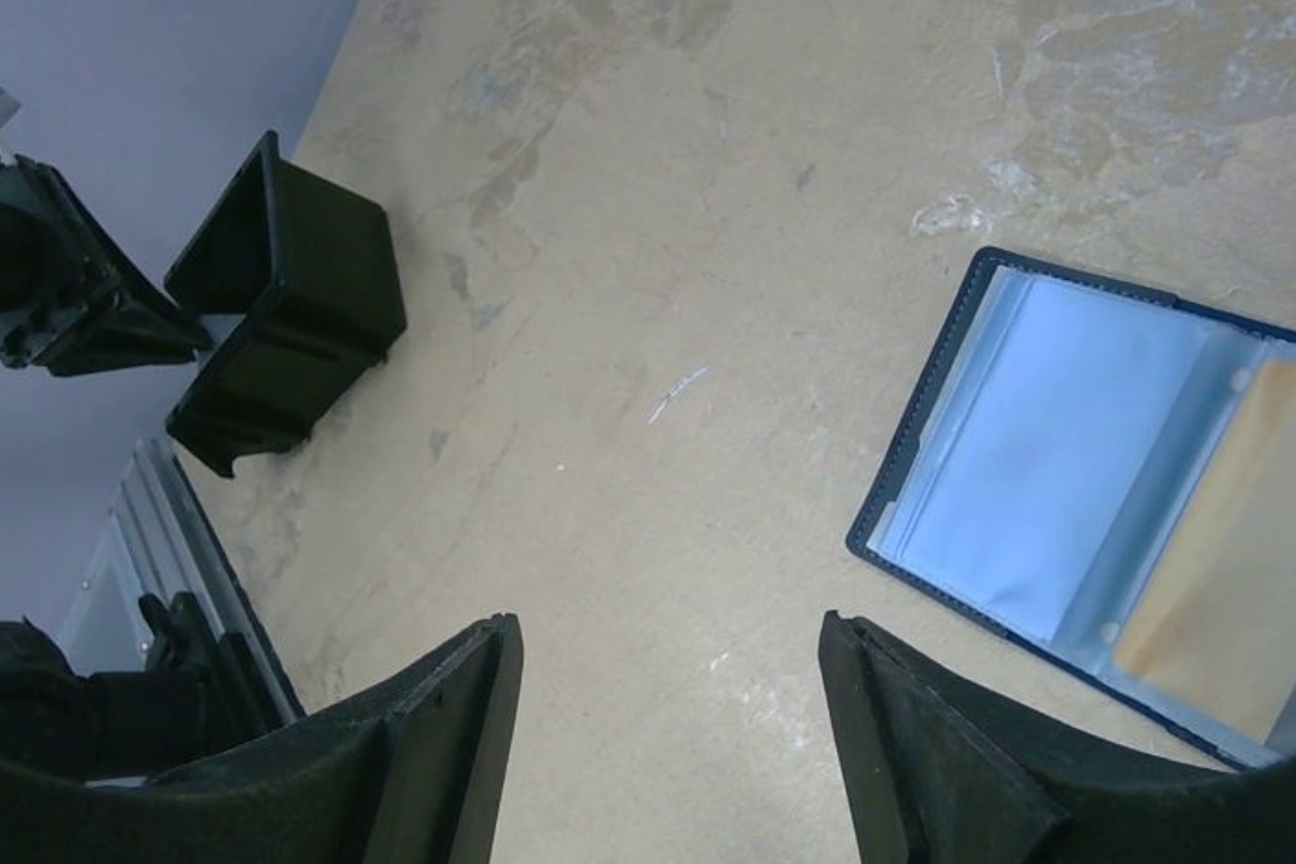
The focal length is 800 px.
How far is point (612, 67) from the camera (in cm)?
39.1
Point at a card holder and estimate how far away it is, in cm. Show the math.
Position in the image: (1160, 494)
Endpoints: (1126, 698), (1228, 314)
Span in the image = sqrt((1228 - 1126)**2 + (698 - 314)**2) = 397 px
Physical span ~ 10.4 cm
Depth = focal length * physical span / span in the image = 800 * 10.4 / 397 = 21.0 cm
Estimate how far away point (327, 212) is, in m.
0.458
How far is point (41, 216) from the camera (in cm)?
40.4
